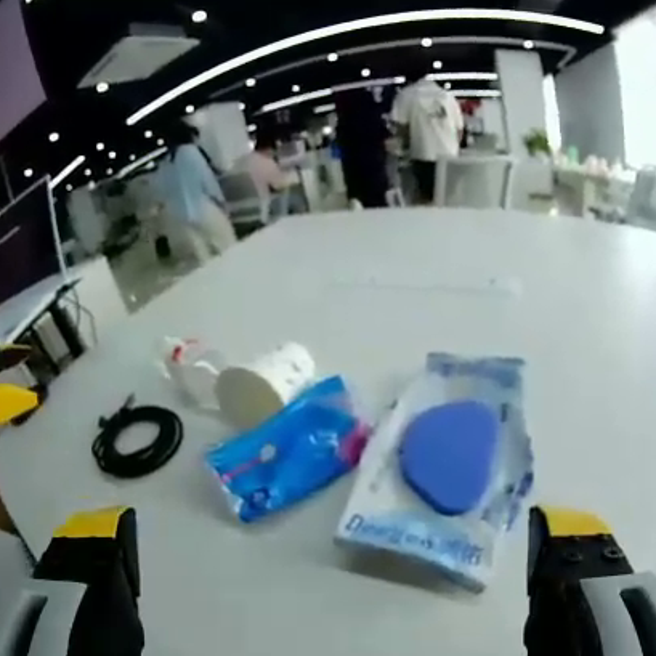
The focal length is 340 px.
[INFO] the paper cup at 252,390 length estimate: 3.7 inches
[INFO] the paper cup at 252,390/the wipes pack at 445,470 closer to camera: the wipes pack
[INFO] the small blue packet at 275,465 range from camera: 9.8 inches
